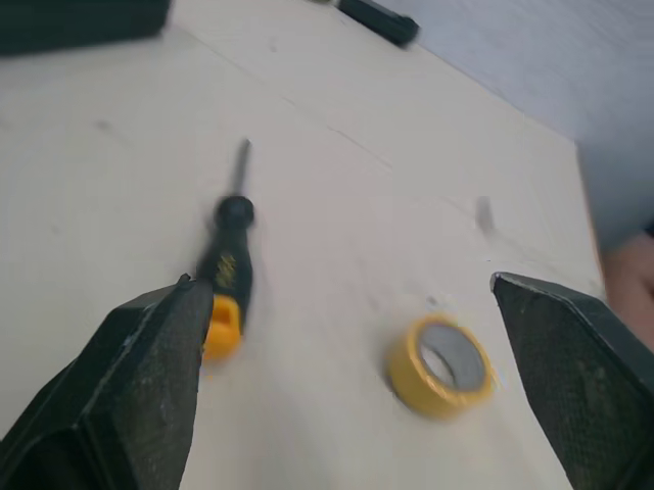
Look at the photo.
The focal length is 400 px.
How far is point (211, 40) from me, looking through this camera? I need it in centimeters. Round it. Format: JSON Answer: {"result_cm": 35}
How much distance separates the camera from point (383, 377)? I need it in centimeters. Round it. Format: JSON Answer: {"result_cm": 18}
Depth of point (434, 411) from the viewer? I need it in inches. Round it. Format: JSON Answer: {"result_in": 7}
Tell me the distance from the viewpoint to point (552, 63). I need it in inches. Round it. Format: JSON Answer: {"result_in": 22}
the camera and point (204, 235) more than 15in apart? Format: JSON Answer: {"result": false}
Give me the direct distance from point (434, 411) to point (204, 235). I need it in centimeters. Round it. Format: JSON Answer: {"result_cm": 13}
